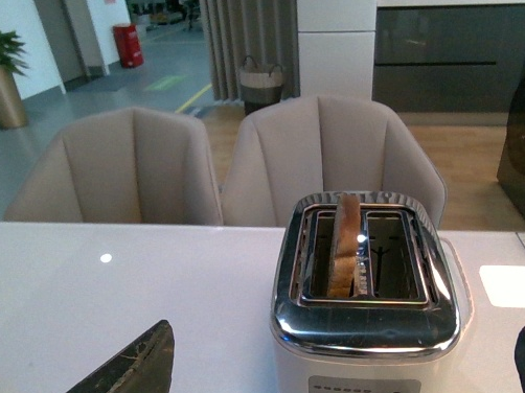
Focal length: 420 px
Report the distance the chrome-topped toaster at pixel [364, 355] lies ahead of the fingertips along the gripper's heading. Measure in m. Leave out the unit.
0.141
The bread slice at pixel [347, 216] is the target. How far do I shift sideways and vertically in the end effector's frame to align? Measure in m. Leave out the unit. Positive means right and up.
(0.025, -0.098)
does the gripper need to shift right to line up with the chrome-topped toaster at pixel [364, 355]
yes
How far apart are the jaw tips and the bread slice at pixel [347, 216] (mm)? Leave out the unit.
284
